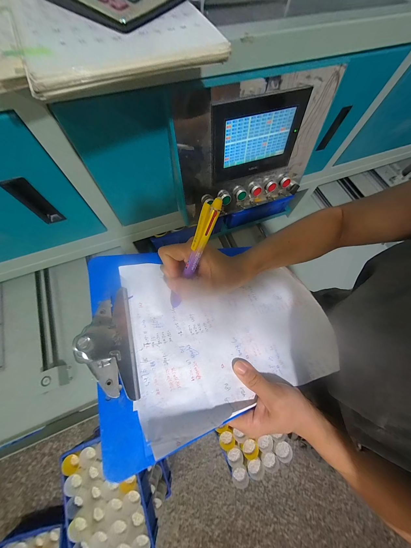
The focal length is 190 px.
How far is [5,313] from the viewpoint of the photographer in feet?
2.347

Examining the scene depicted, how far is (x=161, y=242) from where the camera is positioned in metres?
0.660

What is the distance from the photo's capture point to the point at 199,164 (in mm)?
397

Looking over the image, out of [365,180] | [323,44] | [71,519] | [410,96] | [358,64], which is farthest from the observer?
[365,180]

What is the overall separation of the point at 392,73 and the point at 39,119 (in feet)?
2.387

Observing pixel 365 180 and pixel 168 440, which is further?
pixel 365 180

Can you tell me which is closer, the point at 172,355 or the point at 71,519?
the point at 172,355

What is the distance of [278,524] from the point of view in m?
0.953

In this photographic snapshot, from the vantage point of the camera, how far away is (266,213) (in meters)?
0.758

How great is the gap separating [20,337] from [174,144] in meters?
0.862

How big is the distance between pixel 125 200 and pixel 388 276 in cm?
50.9

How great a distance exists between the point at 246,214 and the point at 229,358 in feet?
2.013

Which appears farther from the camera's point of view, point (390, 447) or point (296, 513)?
point (296, 513)

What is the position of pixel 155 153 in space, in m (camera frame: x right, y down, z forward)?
(-0.104, -0.250, 0.390)

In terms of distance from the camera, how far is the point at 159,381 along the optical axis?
0.650 ft

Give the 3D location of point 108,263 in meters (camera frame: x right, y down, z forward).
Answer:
(-0.125, -0.013, 0.242)

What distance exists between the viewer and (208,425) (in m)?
0.185

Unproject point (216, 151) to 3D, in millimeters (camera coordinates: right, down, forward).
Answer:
(22, -252, 384)

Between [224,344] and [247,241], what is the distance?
681 millimetres

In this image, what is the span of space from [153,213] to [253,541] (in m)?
1.603

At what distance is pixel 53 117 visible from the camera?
11.05 inches

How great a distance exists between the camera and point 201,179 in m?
0.425

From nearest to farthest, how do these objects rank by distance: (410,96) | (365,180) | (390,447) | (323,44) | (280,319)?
1. (390,447)
2. (280,319)
3. (323,44)
4. (410,96)
5. (365,180)
